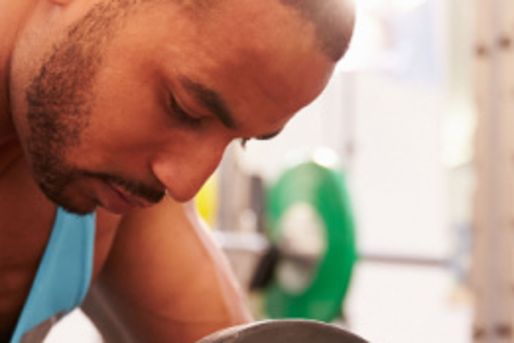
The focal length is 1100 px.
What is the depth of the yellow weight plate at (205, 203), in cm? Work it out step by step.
Opposite edges: (216, 171), (213, 226)
Actual size ≈ 13.3 cm
Size in the image = √((216 - 213)² + (226 - 171)²) = 55 px
Distance from the camera = focal length · actual size / size in the image = 1100 · 13.3 / 55 = 266.0 cm
